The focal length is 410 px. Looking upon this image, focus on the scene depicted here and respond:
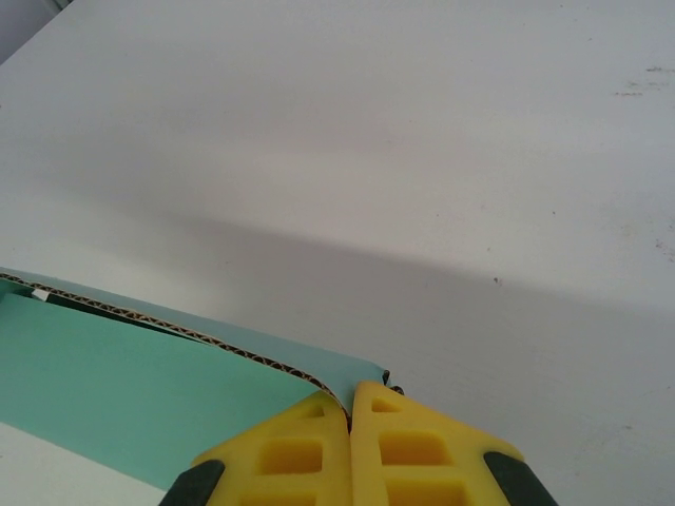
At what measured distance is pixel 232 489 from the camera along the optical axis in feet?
0.189

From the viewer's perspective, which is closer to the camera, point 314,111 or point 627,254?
point 627,254

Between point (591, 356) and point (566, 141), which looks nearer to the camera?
point (591, 356)

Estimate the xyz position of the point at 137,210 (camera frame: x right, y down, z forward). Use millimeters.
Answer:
(-162, -34, 328)

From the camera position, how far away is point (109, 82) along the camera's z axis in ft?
1.483

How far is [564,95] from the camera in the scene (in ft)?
0.936

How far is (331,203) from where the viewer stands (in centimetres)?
28.3

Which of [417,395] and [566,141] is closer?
[417,395]

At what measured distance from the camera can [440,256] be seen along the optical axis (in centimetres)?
24.2

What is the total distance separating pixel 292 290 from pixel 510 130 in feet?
0.601

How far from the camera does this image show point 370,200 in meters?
0.277

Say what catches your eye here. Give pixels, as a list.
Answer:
- box (126, 380)

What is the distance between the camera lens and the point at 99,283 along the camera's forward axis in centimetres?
29.6

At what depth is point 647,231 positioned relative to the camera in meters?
0.220

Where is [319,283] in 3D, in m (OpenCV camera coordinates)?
(-0.013, 0.019, 0.252)

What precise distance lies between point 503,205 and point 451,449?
0.694 ft

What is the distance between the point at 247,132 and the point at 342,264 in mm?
163

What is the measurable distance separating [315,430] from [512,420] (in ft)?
0.494
